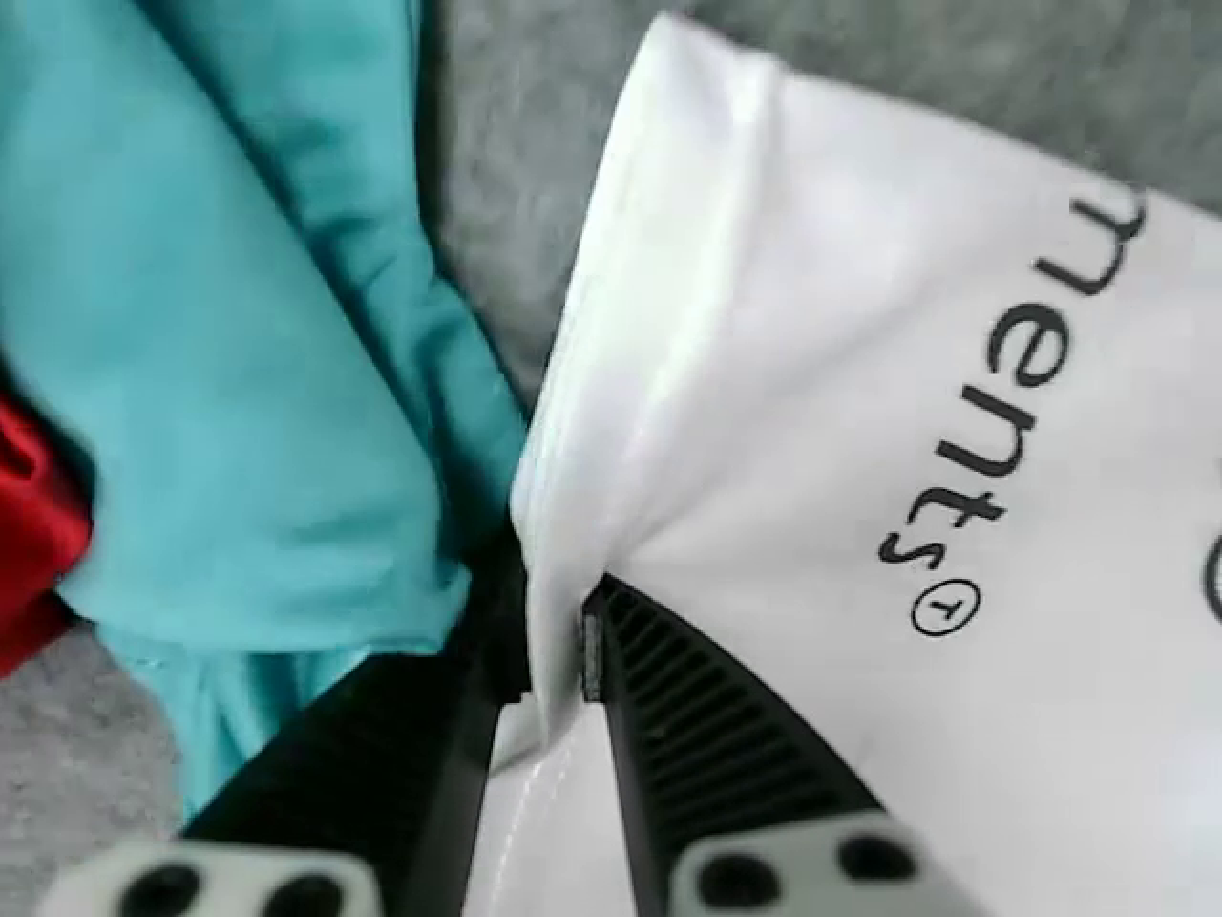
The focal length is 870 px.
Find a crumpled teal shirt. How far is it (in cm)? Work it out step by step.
Location: (231, 344)
Edges: (48, 420), (473, 318)
Span in the image = √((473 − 48)² + (420 − 318)²) = 437 px
Physical span ≈ 5.7 cm
Depth = focal length × physical span ÷ span in the image = 870 × 5.7 ÷ 437 = 11.3 cm
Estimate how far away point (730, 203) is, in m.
0.120
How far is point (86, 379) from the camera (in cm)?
10.8
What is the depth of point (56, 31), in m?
0.096
